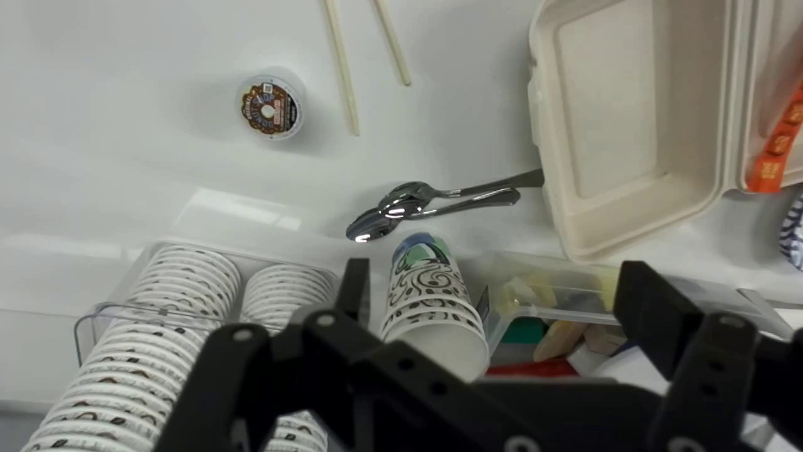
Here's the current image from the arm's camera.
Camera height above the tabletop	374 mm
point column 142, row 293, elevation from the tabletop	72 mm
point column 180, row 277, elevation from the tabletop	49 mm
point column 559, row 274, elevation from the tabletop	28 mm
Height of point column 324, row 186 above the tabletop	0 mm
